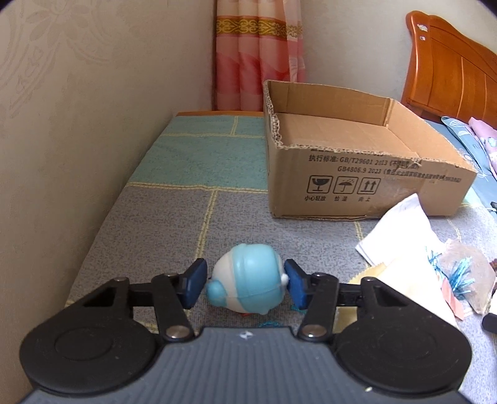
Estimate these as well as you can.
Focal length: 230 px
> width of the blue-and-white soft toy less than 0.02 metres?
no
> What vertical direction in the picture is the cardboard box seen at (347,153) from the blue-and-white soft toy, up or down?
up
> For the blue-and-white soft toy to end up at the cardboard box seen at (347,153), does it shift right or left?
right
